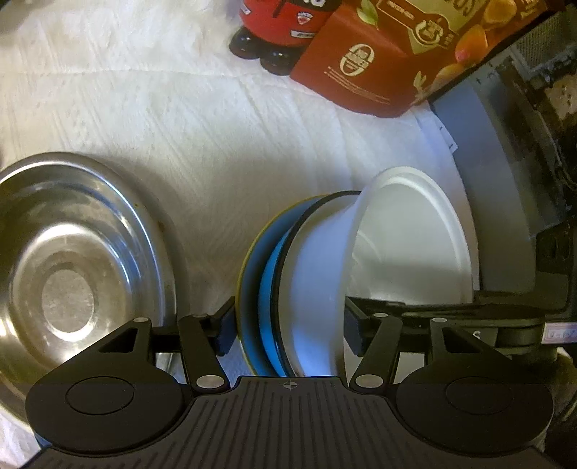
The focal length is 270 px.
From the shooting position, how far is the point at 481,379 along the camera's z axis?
4.9 cm

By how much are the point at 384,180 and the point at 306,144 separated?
17.1cm

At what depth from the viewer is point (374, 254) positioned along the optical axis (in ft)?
0.65

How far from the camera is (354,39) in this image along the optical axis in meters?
0.22

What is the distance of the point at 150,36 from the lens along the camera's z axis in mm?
206

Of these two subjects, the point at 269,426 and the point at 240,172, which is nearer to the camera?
the point at 269,426

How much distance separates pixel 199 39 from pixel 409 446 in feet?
1.19

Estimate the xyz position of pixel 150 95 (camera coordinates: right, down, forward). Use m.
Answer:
(-0.140, -0.138, 0.209)

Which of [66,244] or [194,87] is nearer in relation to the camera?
[66,244]

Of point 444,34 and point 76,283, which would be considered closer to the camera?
point 76,283

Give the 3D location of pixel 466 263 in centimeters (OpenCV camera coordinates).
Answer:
(12.0, 1.8, 15.9)

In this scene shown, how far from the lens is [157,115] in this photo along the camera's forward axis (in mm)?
209

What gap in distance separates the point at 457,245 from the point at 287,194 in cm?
15.5

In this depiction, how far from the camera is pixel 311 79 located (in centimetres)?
28.7

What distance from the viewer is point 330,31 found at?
0.22 meters

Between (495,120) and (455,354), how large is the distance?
41.3 cm

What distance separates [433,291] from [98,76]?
0.37 m

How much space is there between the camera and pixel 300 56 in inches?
10.46

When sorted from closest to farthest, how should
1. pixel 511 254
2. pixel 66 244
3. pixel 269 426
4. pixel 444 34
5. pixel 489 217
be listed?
1. pixel 269 426
2. pixel 66 244
3. pixel 444 34
4. pixel 511 254
5. pixel 489 217

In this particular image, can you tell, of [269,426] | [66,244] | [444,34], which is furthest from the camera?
[444,34]

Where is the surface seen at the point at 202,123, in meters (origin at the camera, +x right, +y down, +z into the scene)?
(-0.086, -0.107, 0.228)

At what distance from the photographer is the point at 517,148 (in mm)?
281

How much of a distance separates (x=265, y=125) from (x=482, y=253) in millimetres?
325
